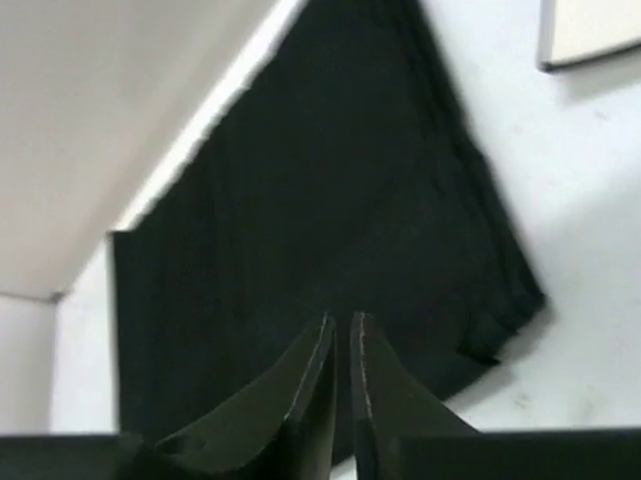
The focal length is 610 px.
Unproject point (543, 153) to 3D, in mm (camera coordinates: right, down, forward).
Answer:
(110, -43, 290)

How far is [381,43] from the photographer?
1.320ft

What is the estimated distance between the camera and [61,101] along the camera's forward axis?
658mm

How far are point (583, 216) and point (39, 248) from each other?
31.01 inches

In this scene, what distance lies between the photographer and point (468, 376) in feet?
0.895

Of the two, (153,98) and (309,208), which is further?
(153,98)

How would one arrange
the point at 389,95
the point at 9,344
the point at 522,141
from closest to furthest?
the point at 522,141 < the point at 389,95 < the point at 9,344

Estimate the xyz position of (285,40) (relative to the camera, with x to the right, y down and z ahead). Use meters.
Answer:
(-0.029, -0.168, 0.515)

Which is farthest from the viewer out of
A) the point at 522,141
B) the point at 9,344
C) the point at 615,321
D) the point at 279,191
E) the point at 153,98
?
the point at 9,344

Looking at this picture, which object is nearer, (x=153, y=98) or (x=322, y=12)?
(x=322, y=12)

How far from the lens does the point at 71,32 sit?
591 millimetres

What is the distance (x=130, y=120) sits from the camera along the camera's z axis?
696 mm

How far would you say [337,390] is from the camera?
0.099 m

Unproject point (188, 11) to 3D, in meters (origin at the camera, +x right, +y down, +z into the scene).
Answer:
(-0.125, -0.219, 0.591)

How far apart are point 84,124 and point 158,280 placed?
214 millimetres

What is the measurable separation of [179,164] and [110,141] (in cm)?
10.8

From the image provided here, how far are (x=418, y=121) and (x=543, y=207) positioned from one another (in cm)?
10.1

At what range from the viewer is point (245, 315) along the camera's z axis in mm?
463

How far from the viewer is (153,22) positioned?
59.5 cm

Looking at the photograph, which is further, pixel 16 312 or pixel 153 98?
pixel 16 312

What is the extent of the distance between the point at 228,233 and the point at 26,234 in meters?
0.450

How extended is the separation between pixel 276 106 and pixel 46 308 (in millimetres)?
681

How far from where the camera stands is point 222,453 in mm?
70
